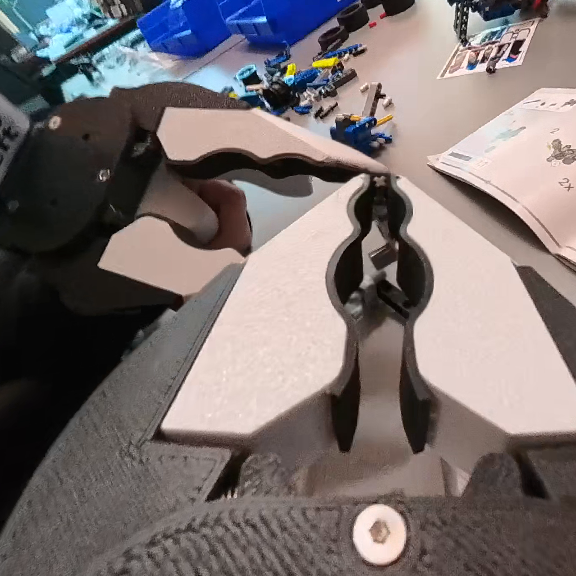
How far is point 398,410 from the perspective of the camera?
0.672 feet

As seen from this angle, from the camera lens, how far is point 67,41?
3.149m

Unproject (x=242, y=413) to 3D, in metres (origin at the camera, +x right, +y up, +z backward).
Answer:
(-0.005, -0.017, -0.072)

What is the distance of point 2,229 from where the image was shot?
0.700 ft

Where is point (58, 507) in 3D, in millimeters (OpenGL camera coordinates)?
(-26, -26, -67)

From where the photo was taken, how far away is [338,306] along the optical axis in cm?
8.7

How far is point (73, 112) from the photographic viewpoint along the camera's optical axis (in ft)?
0.705

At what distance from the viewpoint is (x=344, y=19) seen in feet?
1.883

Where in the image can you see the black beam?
[386, 292]

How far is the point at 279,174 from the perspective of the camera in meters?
0.185

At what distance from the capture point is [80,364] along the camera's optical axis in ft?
1.088
